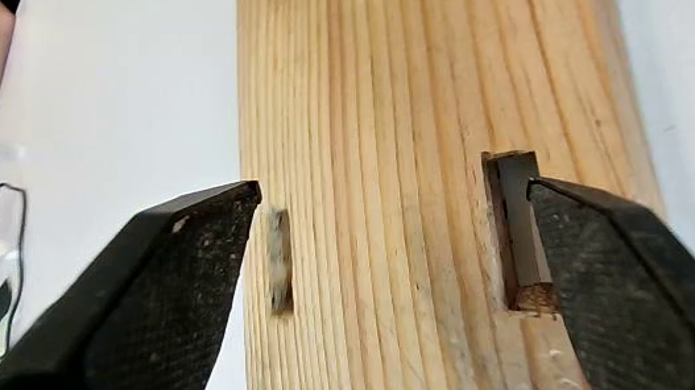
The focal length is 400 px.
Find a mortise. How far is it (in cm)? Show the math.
Location: (524, 281)
Edges: (506, 154), (527, 309)
Apparent size = sqrt((527 - 506)^2 + (309 - 154)^2) = 156 px
True size ≈ 4.2 cm
Depth = focal length * true size / apparent size = 400 * 4.2 / 156 = 10.8 cm
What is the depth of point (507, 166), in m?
0.115
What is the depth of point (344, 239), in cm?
14.5
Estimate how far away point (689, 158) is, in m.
0.098
